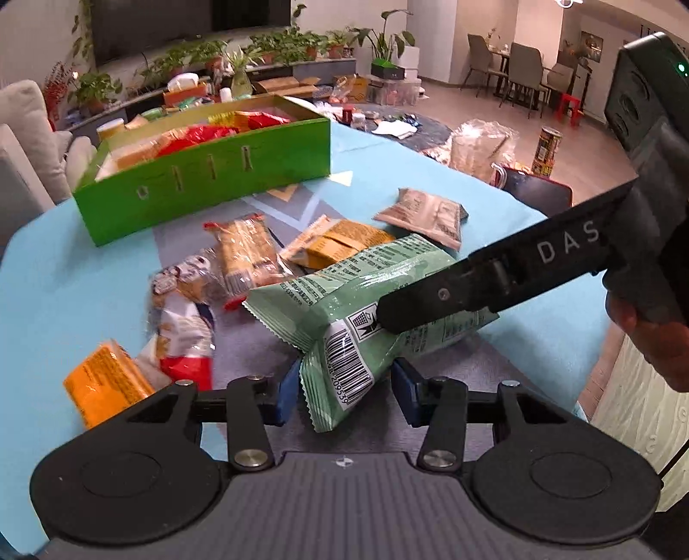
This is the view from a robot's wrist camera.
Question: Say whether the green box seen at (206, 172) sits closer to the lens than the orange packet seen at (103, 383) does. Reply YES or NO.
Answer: NO

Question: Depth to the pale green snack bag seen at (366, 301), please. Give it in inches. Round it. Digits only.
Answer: 6

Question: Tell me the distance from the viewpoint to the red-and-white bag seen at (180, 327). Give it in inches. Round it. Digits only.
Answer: 6

